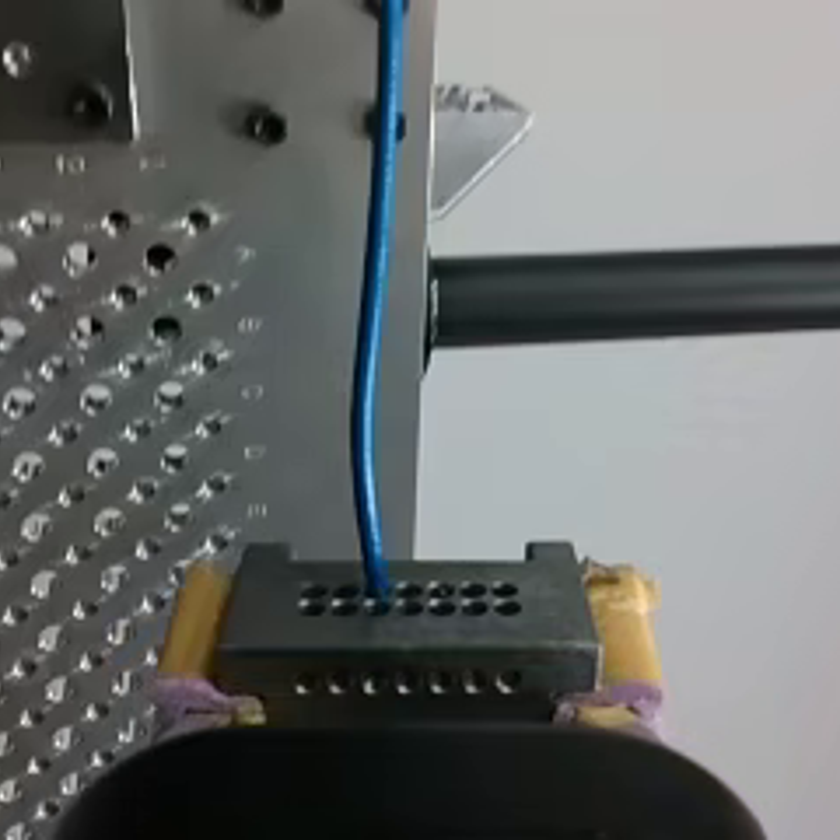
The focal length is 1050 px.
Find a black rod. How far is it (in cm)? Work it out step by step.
Location: (775, 288)
Edge pixels: (784, 251), (787, 331)
Span in the image = √((787 − 784)² + (331 − 251)²) = 80 px
Physical span ≈ 2.5 cm
Distance = focal length × physical span ÷ span in the image = 1050 × 2.5 ÷ 80 = 32.8 cm
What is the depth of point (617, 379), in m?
0.358
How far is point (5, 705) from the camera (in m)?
0.326
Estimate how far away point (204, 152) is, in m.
0.268
